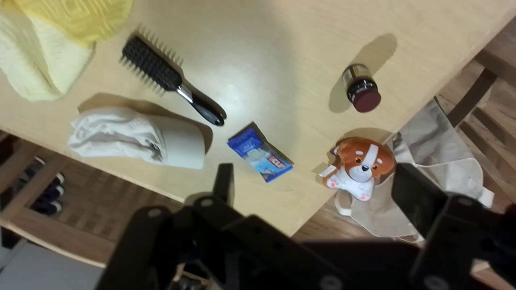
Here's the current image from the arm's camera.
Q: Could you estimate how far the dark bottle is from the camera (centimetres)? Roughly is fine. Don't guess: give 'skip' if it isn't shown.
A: 44 centimetres
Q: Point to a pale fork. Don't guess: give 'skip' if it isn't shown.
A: skip
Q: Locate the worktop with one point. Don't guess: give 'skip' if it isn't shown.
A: x=298, y=40
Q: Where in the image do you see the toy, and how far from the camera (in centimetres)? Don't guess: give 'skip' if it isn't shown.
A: x=365, y=161, 55 centimetres
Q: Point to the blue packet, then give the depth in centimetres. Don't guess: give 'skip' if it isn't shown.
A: x=260, y=154, 61 centimetres
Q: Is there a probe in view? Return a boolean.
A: False
